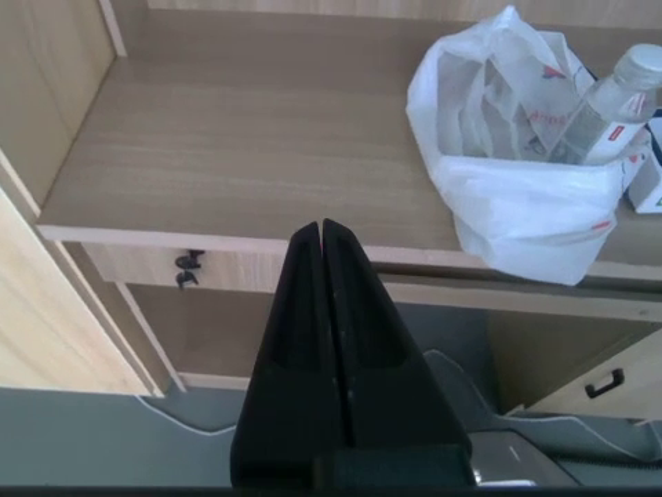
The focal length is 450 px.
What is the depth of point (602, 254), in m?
0.463
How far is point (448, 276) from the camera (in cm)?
54.1
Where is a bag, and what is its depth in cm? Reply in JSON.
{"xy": [501, 82], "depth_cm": 57.9}
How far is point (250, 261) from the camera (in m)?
0.528
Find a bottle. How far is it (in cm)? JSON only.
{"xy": [617, 105], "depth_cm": 36.8}
